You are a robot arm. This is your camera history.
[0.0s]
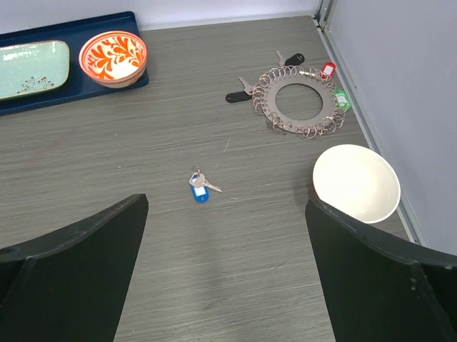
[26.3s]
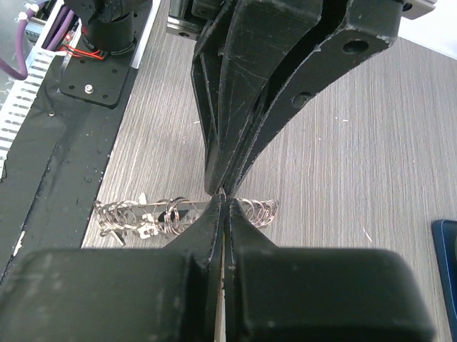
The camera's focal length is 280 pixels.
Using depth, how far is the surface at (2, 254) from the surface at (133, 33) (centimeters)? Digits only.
29.6
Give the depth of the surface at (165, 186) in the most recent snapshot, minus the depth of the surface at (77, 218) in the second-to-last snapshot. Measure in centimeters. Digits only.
-6.2
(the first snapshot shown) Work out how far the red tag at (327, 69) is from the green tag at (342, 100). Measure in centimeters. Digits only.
7.6
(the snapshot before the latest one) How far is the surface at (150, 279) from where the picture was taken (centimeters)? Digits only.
37.0
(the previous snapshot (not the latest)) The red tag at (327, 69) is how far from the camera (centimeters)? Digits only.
53.8
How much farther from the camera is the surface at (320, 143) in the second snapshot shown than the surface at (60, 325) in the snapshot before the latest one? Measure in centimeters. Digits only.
35.3
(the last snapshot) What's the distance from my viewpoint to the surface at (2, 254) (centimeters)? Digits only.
27.8
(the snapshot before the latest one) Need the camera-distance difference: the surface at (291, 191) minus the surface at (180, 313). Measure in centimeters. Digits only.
7.6
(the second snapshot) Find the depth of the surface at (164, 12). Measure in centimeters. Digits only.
42.4
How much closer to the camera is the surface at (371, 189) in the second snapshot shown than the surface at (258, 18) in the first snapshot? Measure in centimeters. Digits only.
18.3
